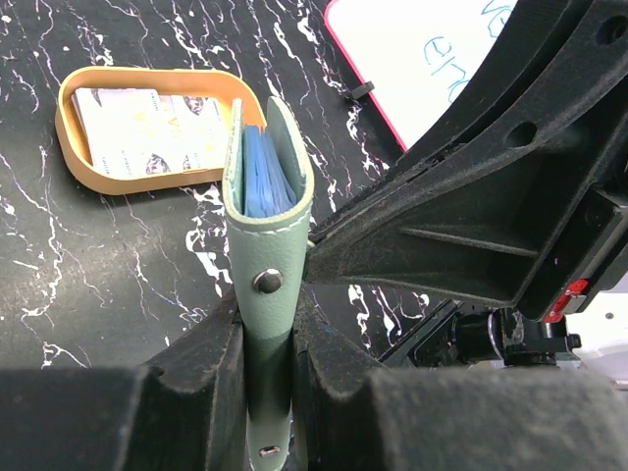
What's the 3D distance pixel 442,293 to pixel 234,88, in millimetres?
Best guess: 344 millimetres.
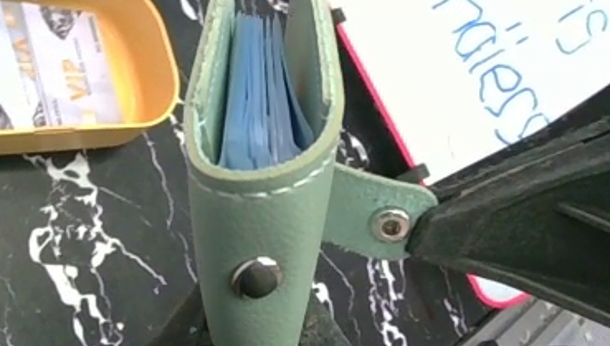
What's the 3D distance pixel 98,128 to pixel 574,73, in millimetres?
Best guess: 428 millimetres.
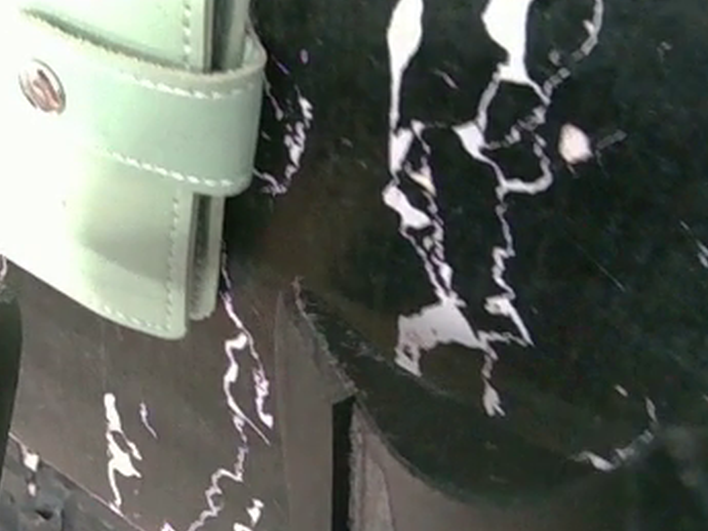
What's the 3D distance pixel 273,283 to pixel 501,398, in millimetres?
Best guess: 43 millimetres.
